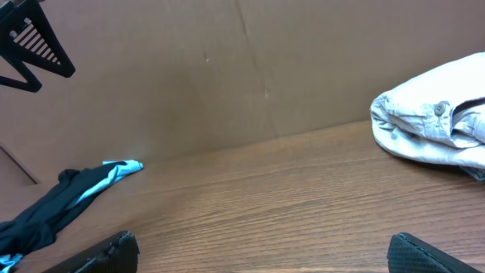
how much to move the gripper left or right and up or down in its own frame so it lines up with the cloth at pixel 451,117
To line the gripper up with the cloth at pixel 451,117 in its own frame, it should move 23.4 cm right and 3.1 cm down.
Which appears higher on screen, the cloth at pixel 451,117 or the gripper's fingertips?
In the photo, the cloth at pixel 451,117 appears higher than the gripper's fingertips.
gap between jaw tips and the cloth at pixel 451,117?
Straight-line range from the fingertips to the cloth at pixel 451,117: 34.2 cm.
